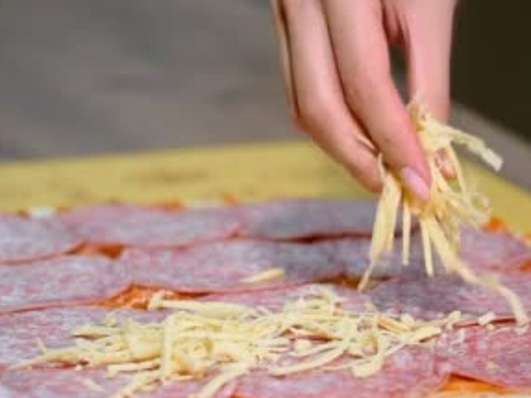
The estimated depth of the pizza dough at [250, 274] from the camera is 124cm.
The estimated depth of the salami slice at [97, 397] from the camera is 108cm.
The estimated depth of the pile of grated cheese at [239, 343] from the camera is 113cm.
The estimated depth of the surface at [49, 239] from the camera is 130cm.
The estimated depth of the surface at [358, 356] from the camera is 113cm.
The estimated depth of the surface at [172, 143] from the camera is 151cm.
